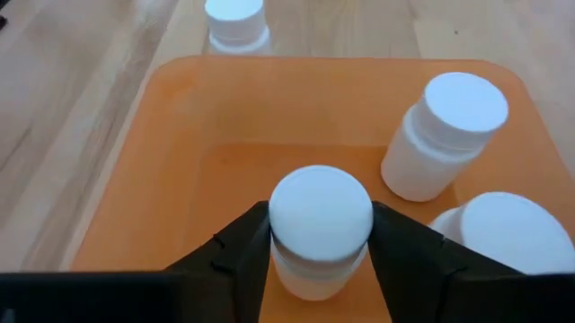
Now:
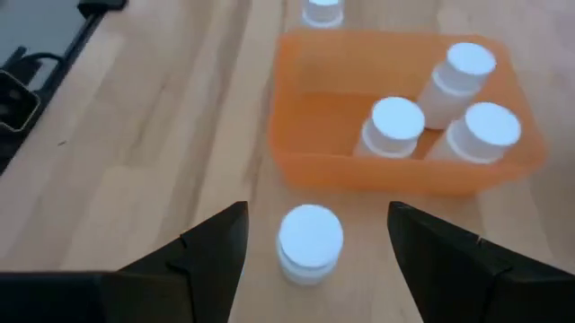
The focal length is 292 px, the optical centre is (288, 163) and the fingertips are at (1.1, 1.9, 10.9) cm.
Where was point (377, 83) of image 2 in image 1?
[329, 132]
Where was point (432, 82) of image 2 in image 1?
[404, 134]
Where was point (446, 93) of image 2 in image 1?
[426, 155]
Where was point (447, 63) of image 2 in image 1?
[426, 107]
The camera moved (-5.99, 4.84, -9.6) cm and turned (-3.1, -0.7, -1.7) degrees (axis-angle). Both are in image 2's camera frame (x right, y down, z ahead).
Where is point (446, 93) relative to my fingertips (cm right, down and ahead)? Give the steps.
Match in image 1: (426, 155)
Lens distortion: small
Without the rotation = (426, 155) rotated by (3.1, 0.7, 1.7) degrees = (431, 143)
Disparity in y = 143 − 93 = 50 px
Pixels from centre = 143 − 163 = -20 px
Depth = (focal length × move down − pixels from centre × move ahead) ÷ disparity = (292 × 4.84 − (-20) × (-9.6)) ÷ 50 = (1413.28 − 192) ÷ 50 = 1221.28 ÷ 50 = 24.4 cm
Right of the camera ≈ 13.4 cm
Down from the camera ≈ -5.9 cm
Offset = (right, down, depth) − fingertips = (13.4, -5.9, 24.4) − (1.1, 1.9, 10.9) = (12.3, -7.8, 13.5) cm
Would the fingertips close on that exact spot? no
